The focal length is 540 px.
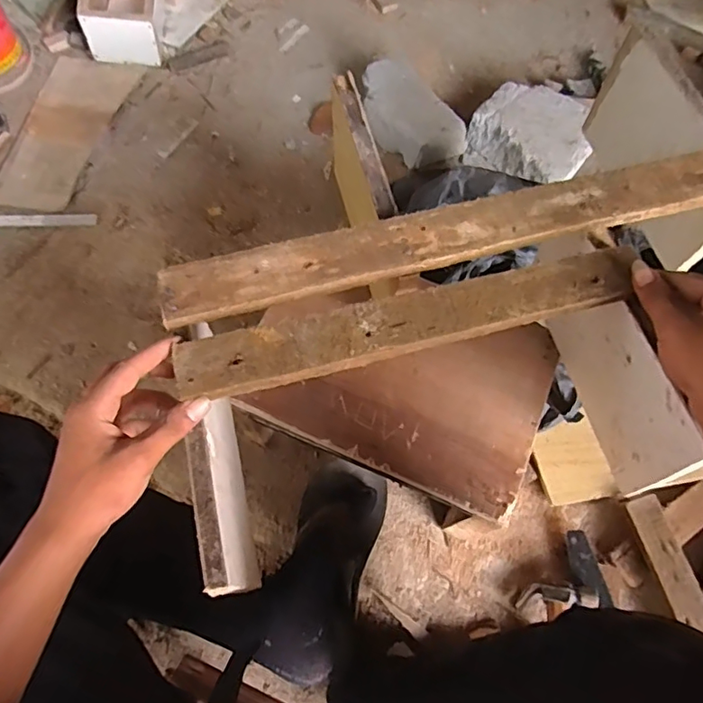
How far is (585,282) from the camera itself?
1.420 ft

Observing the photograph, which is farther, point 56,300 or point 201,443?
point 56,300

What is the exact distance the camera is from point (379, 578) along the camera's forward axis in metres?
0.708

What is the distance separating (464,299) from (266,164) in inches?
25.14

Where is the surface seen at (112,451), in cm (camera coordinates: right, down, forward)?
(-16.1, 6.7, 36.3)

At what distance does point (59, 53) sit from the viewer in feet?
3.398

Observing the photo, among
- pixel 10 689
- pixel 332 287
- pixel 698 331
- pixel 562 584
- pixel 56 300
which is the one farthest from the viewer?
pixel 56 300

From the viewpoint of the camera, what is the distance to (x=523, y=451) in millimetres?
550

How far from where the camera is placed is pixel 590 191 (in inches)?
18.78

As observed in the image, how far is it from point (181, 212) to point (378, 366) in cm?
51.9

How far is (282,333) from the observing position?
1.362ft

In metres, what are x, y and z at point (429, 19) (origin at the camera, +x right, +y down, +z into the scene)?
(0.158, -0.674, 1.095)

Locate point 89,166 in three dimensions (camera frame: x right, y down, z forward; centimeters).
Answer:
(-45.4, -32.1, 93.6)

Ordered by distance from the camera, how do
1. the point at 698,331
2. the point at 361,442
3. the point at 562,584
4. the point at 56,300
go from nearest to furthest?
the point at 698,331 < the point at 361,442 < the point at 562,584 < the point at 56,300

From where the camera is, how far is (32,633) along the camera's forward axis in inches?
13.37

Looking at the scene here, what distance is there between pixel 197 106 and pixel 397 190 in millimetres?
462

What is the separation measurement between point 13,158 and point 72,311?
31.1 centimetres

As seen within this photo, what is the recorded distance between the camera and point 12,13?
104.8 centimetres

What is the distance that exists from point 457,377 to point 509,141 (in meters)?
0.530

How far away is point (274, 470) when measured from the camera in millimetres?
746

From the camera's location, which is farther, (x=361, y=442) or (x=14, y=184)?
(x=14, y=184)

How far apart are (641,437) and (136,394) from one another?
1.402 feet

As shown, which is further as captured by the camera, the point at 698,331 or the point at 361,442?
the point at 361,442
